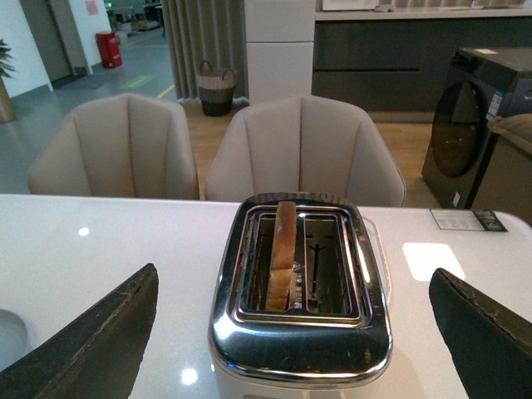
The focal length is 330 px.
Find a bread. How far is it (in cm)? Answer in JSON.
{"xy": [283, 249], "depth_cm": 28.8}
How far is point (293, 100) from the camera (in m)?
0.885
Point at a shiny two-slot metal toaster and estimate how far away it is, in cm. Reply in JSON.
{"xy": [324, 347], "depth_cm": 25.1}
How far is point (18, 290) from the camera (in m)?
0.555
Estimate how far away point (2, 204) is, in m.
0.786
